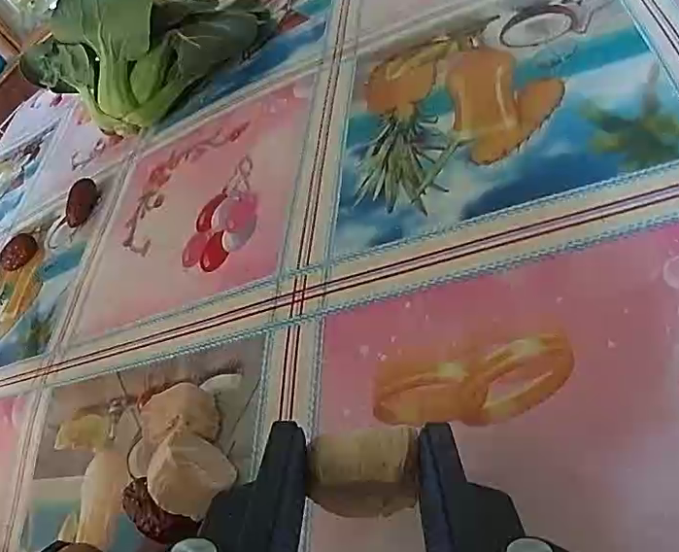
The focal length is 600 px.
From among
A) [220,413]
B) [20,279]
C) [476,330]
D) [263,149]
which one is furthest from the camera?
[20,279]

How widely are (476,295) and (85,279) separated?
8.30 inches

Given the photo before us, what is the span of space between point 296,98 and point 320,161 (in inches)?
2.35

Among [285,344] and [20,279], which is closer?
[285,344]

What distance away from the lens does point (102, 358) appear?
0.241m

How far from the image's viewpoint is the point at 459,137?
0.203 m

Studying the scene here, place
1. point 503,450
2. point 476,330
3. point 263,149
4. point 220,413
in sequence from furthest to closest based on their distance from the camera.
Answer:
point 263,149
point 220,413
point 476,330
point 503,450

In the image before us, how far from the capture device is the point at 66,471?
212 millimetres

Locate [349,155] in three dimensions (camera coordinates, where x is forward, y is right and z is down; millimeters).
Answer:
(229, 4, -46)

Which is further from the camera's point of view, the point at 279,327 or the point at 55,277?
the point at 55,277

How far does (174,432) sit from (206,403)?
0.015 meters

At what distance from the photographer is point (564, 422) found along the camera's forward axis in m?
0.129

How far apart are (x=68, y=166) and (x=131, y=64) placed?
0.120m

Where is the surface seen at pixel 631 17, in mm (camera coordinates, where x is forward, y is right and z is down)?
(195, 111, -100)

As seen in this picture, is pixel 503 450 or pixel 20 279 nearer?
pixel 503 450

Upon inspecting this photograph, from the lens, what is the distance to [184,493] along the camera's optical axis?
0.155 m

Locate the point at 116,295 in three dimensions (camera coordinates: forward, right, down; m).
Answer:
(0.263, -0.103, 0.009)

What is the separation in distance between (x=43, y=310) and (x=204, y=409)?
17.2 centimetres

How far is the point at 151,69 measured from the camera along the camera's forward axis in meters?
0.333

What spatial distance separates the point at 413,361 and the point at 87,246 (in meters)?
0.223

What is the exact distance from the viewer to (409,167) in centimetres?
20.7

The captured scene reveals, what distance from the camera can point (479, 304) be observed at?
16.0cm

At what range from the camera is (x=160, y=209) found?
287 millimetres
